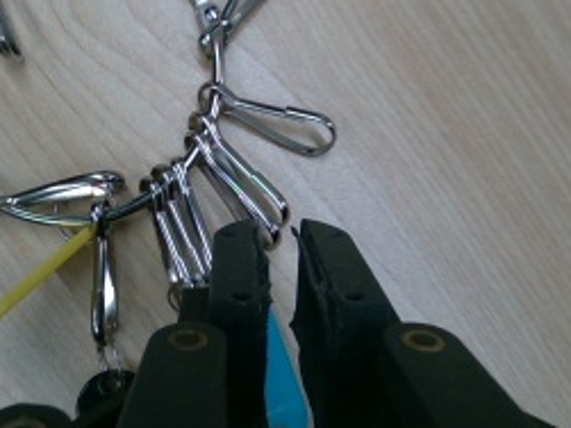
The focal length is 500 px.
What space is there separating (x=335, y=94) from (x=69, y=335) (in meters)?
0.101

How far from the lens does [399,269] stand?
0.145m

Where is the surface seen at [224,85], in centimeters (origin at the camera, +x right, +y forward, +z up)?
(-1.8, 13.9, 3.6)

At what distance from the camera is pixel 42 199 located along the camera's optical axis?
0.129 meters

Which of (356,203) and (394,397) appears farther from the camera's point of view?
(356,203)

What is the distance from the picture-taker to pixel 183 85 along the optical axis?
0.452ft

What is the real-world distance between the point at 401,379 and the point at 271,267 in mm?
77

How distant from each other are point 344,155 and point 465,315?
0.189ft

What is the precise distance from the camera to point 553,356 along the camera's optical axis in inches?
5.91

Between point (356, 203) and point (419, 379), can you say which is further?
point (356, 203)

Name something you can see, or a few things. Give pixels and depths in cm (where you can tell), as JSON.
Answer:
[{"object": "blue tag", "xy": [278, 420]}, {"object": "yellow tag", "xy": [10, 299], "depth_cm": 12.6}]

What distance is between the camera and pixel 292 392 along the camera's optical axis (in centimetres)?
12.8

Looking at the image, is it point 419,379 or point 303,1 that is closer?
point 419,379

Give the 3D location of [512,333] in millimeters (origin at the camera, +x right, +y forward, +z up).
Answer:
(65, 149, -35)

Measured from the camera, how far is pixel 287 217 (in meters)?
0.141

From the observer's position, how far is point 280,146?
141mm

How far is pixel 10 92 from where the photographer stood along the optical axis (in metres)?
0.131

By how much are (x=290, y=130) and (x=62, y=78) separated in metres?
0.065
